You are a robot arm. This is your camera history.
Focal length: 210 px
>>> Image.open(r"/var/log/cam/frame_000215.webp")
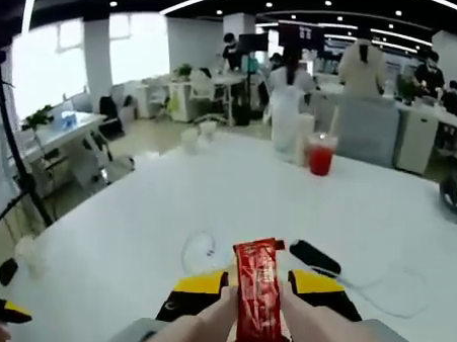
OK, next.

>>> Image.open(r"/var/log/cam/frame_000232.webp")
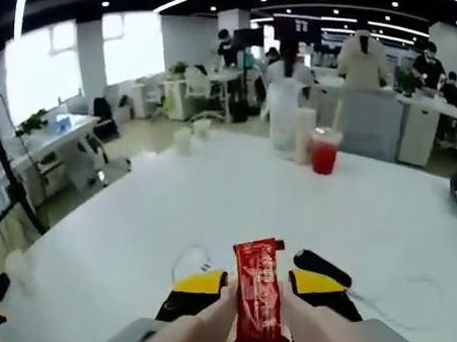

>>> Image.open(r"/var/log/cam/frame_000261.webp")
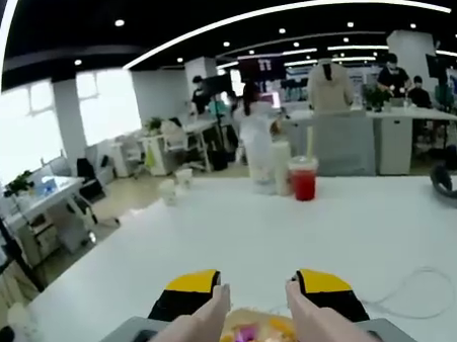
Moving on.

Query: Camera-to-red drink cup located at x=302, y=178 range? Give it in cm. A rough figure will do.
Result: 61
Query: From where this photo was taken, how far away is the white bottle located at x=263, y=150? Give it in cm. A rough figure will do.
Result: 69
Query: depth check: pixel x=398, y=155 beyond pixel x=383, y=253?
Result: Yep.
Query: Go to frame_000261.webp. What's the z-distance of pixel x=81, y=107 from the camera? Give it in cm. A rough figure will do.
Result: 392
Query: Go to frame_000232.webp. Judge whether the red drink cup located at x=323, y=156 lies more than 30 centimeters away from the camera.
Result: Yep.
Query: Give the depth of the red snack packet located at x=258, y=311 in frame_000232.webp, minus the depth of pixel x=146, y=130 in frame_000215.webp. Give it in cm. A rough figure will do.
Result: -367
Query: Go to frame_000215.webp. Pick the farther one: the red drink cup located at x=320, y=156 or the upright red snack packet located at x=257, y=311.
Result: red drink cup
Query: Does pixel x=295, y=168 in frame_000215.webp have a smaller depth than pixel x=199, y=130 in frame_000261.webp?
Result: Yep.
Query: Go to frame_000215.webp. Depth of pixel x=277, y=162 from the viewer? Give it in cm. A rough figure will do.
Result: 75
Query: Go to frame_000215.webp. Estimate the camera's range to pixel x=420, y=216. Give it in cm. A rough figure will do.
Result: 42
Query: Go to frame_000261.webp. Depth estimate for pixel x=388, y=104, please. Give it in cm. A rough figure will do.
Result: 212
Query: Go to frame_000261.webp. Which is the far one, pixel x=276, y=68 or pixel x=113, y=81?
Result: pixel x=113, y=81
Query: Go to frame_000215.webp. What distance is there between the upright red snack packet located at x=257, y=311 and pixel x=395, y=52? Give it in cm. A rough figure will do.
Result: 702
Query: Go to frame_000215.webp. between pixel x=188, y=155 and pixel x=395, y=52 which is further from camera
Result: pixel x=395, y=52
